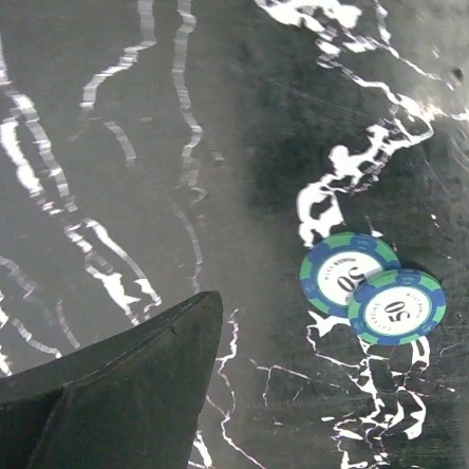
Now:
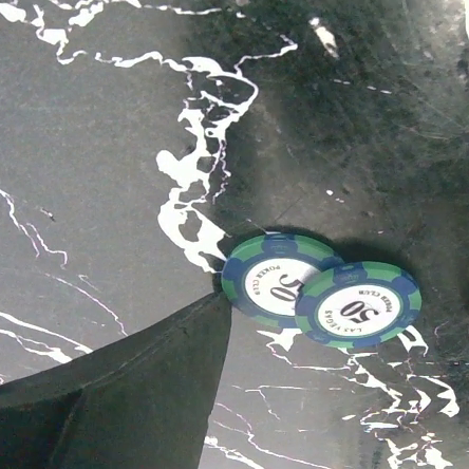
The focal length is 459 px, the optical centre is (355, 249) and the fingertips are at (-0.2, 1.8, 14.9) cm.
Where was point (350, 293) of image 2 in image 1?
[400, 293]
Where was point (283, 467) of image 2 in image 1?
[231, 463]
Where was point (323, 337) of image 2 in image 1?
[360, 327]
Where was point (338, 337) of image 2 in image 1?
[371, 330]
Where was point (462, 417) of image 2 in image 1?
[417, 442]
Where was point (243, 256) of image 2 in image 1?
[333, 243]
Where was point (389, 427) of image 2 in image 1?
[354, 438]
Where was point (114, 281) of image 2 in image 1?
[224, 230]
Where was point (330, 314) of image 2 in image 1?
[377, 307]
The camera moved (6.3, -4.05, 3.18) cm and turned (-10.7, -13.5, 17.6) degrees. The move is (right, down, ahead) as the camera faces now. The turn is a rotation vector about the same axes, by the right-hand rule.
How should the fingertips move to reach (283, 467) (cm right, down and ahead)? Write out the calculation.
Match in image 1: (231, 463)
Lens distortion: small
With the camera's turn undone = (231, 463) rotated by (10.7, 13.5, -17.6) degrees = (397, 373)
Disparity in x = 397 - 283 = 114 px
Pixels from centre = 397 - 355 = 42 px
Depth = (focal length * move right - pixels from centre * move ahead) / disparity = (459 * 6.3 - 42 * 3.18) / 114 = (2891.7 - 133.56) / 114 = 2758.14 / 114 = 24.2 cm
Right of the camera = (x - centre x) * depth / focal length = (283 - 355) * 24.2 / 459 = -3.8 cm
Down from the camera = (y - centre y) * depth / focal length = (467 - 249) * 24.2 / 459 = 11.5 cm
Offset = (right, down, depth) - fingertips = (-3.8, 11.5, 24.2) - (-0.2, 1.8, 14.9) = (-3.6, 9.7, 9.3) cm
If I closed now, would that point be between the fingertips? no
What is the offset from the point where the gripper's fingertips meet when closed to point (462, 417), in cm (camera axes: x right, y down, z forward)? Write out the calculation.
Match in image 1: (417, 442)
Lens distortion: small
With the camera's turn undone = (417, 442) rotated by (10.7, 13.5, -17.6) degrees = (570, 314)
Disparity in x = 570 - 462 = 108 px
Pixels from centre = 570 - 355 = 215 px
Depth = (focal length * move right - pixels from centre * move ahead) / disparity = (459 * 6.3 - 215 * 3.18) / 108 = (2891.7 - 683.7) / 108 = 2208 / 108 = 20.4 cm
Right of the camera = (x - centre x) * depth / focal length = (462 - 355) * 20.4 / 459 = 4.8 cm
Down from the camera = (y - centre y) * depth / focal length = (417 - 249) * 20.4 / 459 = 7.5 cm
Offset = (right, down, depth) - fingertips = (4.8, 7.5, 20.4) - (-0.2, 1.8, 14.9) = (5.0, 5.7, 5.5) cm
If I closed now, would that point be between the fingertips? no
